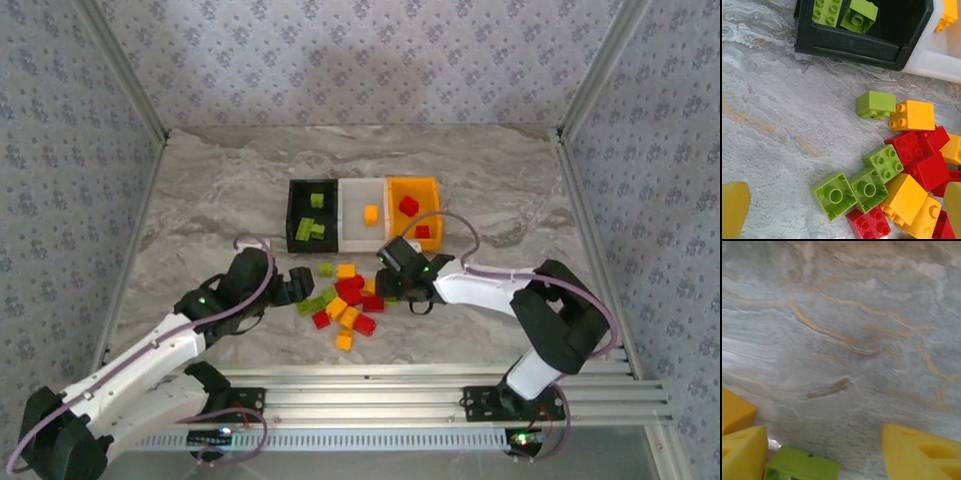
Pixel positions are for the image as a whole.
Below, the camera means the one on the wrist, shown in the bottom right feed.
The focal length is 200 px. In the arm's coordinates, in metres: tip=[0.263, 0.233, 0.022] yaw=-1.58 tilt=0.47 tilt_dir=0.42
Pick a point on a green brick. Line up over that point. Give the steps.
Green brick: pixel (802, 467)
Going straight down, the gripper lands at: (827, 428)
Gap right in the picture ≈ -0.009 m
Gap up in the picture ≈ -0.012 m
Picture right, in the arm's axes = (cos(yaw), sin(yaw)) = (cos(-1.58), sin(-1.58)) = (-0.009, -1.000)
Picture up, in the arm's axes = (-sin(yaw), cos(yaw)) = (1.000, -0.009)
Move = gap right × picture right + gap up × picture up = -0.009 × (-0.009, -1.000) + (-0.012) × (1.000, -0.009) = (-0.012, 0.009) m
Target = tip + move = (0.263, 0.233) + (-0.012, 0.009) = (0.251, 0.242) m
Distance to move = √((-0.012)² + 0.009²) = 0.015 m
Lined up already (within 0.02 m)? 0.015 < 0.02, so yes
